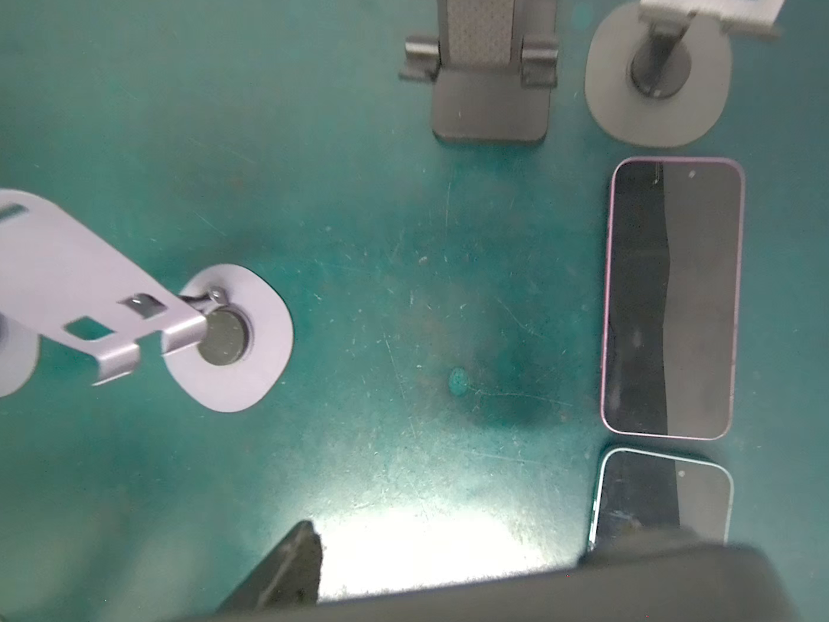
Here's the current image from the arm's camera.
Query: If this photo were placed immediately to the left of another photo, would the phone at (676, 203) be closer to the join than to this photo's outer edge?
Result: Yes
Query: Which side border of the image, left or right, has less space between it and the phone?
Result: Right
